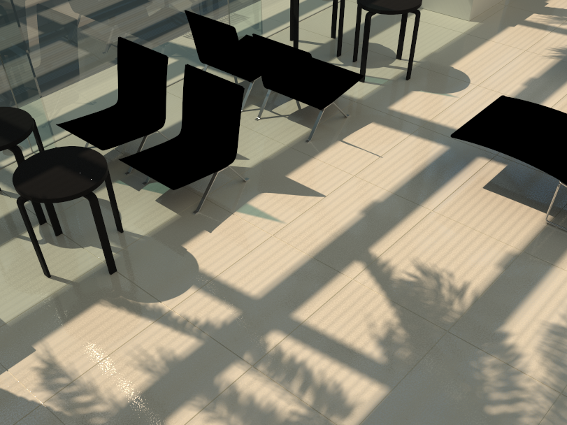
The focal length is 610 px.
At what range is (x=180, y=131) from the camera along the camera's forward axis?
5.87m

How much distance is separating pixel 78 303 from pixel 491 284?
3.12 metres

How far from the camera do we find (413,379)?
392cm

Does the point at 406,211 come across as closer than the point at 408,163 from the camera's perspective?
Yes

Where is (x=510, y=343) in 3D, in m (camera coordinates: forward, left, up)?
(4.18, -1.56, -0.90)

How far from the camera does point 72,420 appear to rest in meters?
3.64

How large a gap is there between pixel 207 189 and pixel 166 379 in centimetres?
196

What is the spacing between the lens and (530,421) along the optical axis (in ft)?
12.0

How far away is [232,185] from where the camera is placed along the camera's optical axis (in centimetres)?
570

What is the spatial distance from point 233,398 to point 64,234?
2279 mm

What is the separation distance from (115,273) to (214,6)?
385 centimetres

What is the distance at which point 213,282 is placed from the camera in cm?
467

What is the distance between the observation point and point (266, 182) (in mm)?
5734

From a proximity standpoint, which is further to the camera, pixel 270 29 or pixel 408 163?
pixel 270 29

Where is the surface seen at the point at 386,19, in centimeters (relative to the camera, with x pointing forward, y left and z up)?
(871, -133, 248)

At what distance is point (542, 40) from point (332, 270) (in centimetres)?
497

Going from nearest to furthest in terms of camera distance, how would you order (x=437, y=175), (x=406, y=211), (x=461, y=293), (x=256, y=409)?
(x=256, y=409) → (x=461, y=293) → (x=406, y=211) → (x=437, y=175)

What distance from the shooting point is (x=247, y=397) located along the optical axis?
380 cm

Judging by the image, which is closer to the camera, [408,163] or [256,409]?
[256,409]

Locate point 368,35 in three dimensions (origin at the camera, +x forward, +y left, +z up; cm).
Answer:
(698, -88, 182)

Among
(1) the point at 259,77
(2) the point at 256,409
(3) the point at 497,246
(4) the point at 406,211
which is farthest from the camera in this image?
(1) the point at 259,77

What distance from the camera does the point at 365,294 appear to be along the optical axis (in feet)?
15.0

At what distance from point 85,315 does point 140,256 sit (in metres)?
0.73
